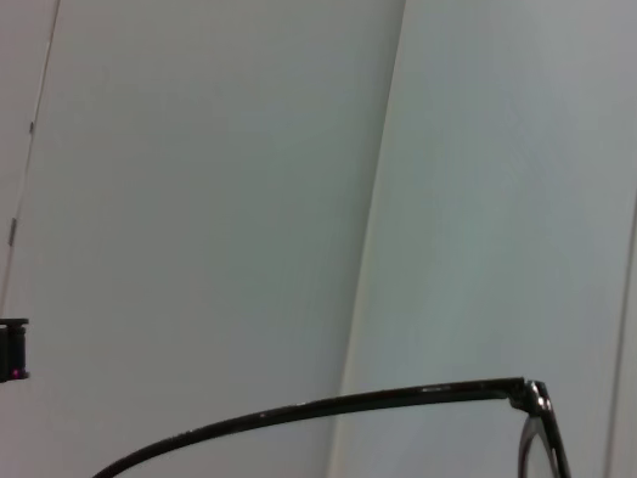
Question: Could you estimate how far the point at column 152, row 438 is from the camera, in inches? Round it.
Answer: 32 inches

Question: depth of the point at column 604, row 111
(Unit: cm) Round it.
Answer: 60 centimetres

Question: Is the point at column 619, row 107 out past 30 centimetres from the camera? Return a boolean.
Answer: True

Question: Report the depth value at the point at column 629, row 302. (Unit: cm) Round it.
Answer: 56 centimetres

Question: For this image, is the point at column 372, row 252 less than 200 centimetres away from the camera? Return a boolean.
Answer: True

